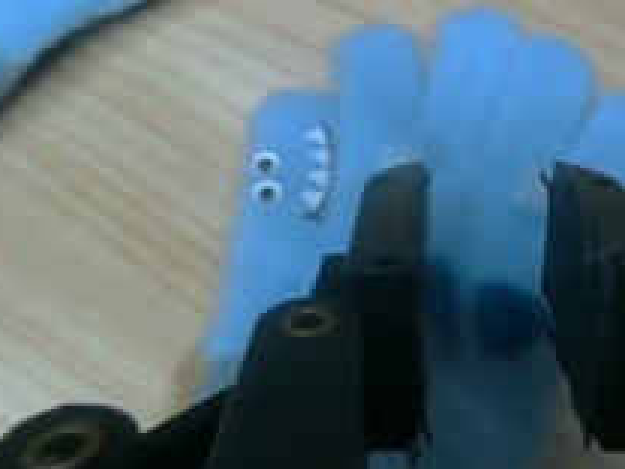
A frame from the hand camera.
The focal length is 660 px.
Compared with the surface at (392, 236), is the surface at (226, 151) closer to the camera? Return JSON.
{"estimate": false}

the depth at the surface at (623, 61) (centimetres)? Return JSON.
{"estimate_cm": 14.5}

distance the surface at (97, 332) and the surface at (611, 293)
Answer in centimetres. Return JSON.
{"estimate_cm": 10.5}

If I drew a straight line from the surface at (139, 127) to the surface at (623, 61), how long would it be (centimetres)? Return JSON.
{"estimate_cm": 11.6}

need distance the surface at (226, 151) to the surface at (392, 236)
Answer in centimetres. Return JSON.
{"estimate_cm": 8.1}

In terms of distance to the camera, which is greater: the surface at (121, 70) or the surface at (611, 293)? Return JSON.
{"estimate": "surface at (121, 70)"}

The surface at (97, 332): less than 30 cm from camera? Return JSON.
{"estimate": true}

